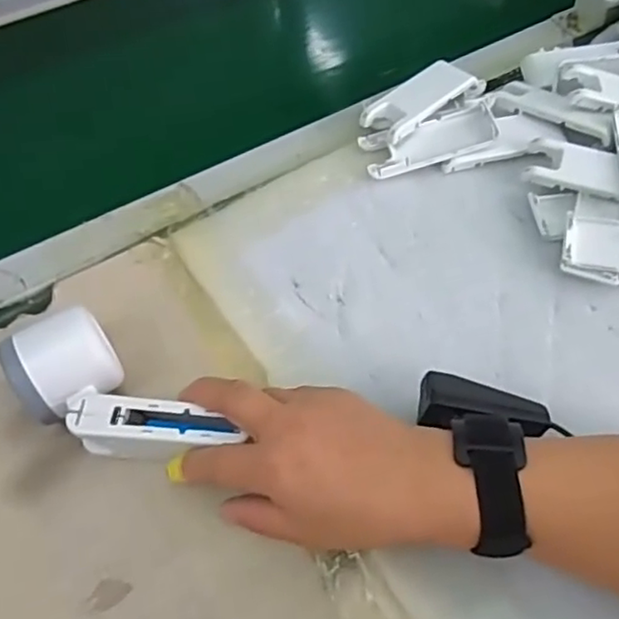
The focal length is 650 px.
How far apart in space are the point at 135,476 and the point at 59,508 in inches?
1.80

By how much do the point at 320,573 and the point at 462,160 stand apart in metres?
0.313

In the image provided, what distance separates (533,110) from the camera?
1.633 ft

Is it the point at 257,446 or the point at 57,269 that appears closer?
the point at 257,446

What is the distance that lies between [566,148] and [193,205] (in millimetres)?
284

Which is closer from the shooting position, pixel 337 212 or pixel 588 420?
pixel 588 420

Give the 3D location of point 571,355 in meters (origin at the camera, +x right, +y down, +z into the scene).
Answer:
(0.170, 0.029, 0.418)

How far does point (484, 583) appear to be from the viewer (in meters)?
0.351

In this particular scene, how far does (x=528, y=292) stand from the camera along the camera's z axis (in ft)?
1.458

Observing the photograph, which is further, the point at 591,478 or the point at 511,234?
the point at 511,234

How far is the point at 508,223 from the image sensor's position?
47.5 centimetres

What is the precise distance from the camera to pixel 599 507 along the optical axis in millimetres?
331

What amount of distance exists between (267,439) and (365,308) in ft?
0.479

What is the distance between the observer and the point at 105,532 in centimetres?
37.9

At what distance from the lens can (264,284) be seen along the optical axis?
45.5cm

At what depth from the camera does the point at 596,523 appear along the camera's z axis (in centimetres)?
32.9

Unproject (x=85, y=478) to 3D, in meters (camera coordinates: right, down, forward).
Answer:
(-0.131, 0.099, 0.397)

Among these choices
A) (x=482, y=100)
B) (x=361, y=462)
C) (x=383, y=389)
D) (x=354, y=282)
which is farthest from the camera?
(x=482, y=100)

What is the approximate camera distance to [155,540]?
1.224ft

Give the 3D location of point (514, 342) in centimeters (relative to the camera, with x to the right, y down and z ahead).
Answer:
(13.6, 2.2, 42.6)

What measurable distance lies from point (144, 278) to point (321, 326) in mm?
131

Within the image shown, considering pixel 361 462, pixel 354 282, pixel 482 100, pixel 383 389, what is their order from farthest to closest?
pixel 482 100 > pixel 354 282 > pixel 383 389 > pixel 361 462

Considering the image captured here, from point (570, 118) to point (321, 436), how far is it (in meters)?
0.329
